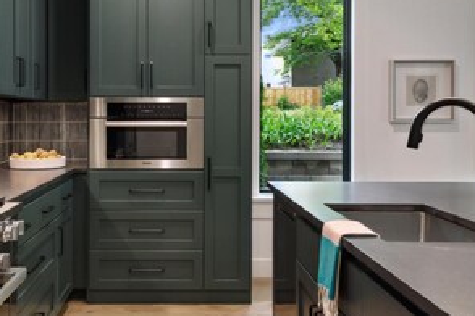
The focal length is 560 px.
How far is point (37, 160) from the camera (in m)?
3.56
